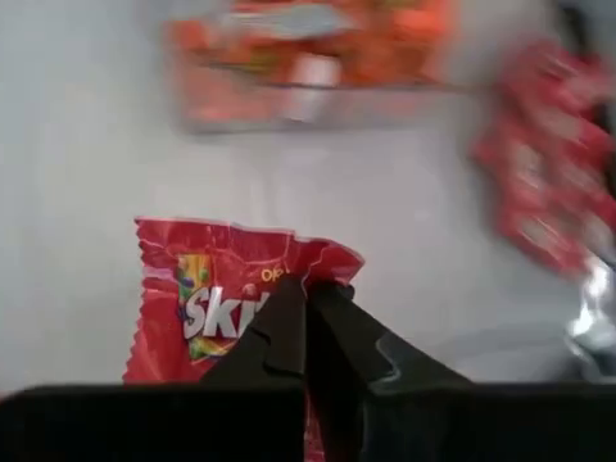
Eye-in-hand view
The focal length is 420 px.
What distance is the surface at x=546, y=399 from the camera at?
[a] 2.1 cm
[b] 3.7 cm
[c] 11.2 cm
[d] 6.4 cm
[b]
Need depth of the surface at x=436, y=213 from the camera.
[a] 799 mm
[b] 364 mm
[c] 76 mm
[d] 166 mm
[b]
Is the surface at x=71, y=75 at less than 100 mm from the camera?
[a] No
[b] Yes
[a]
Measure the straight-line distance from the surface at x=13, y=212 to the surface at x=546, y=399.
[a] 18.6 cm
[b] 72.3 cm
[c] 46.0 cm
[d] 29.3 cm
[d]
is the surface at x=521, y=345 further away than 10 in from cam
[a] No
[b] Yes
[b]
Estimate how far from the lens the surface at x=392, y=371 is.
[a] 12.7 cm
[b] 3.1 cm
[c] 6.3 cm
[c]
